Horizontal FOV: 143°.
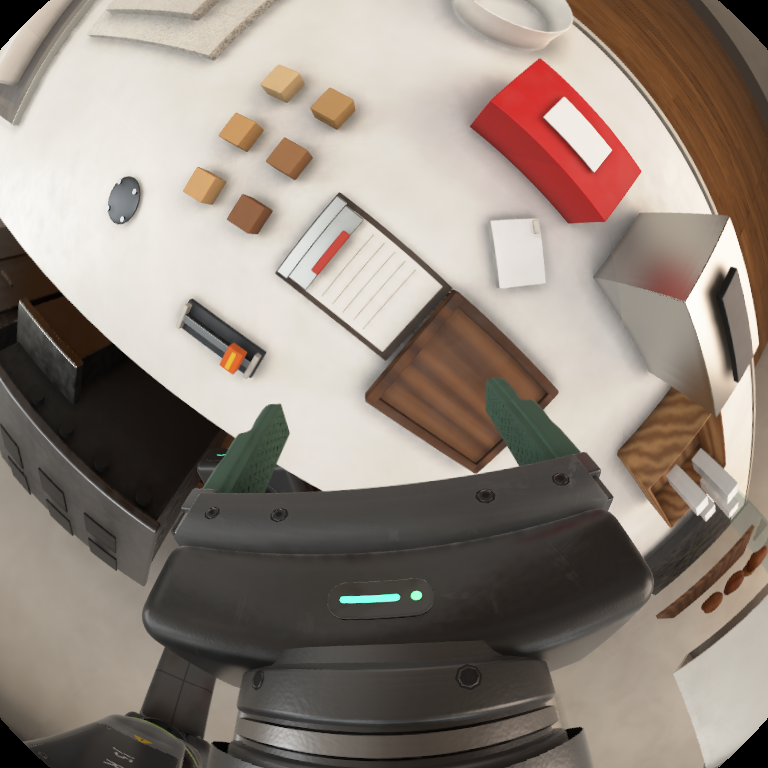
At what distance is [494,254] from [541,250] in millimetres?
72

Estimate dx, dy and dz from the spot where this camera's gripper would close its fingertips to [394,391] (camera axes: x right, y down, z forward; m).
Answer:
(0.015, -0.002, 0.277)

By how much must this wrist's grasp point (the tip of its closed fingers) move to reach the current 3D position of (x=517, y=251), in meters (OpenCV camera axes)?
(0.180, -0.192, 0.199)

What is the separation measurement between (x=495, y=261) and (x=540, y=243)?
74mm

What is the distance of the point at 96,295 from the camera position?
0.37m

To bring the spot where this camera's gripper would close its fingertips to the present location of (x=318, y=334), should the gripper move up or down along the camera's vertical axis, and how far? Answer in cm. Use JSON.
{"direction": "up", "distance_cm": 8.3}

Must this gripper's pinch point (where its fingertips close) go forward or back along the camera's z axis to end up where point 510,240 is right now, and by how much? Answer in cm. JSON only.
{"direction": "forward", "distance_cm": 19.3}

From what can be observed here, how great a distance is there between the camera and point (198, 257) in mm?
368

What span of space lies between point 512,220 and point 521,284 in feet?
0.29

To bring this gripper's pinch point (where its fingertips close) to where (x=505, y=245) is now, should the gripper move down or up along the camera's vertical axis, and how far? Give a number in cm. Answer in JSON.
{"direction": "up", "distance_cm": 19.8}

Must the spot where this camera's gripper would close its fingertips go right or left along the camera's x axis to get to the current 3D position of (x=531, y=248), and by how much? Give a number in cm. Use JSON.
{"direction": "right", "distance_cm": 20.2}

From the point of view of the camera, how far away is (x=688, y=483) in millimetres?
367

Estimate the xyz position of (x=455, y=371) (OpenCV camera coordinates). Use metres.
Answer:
(0.102, -0.018, 0.429)

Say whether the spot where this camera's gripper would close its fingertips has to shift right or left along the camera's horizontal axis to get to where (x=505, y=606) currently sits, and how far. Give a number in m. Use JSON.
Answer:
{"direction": "right", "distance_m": 0.020}

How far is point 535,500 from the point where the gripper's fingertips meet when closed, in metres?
0.11

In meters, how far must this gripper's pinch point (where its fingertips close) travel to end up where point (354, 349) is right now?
0.28

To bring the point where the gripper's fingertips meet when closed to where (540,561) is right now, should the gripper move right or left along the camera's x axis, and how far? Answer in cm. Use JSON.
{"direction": "right", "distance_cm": 3.0}

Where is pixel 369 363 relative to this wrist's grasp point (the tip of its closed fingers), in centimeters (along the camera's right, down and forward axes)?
(-2.1, -4.2, 27.9)

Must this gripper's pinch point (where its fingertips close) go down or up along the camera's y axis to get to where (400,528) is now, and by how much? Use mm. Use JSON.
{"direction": "down", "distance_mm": 19}

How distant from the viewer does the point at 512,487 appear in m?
0.07
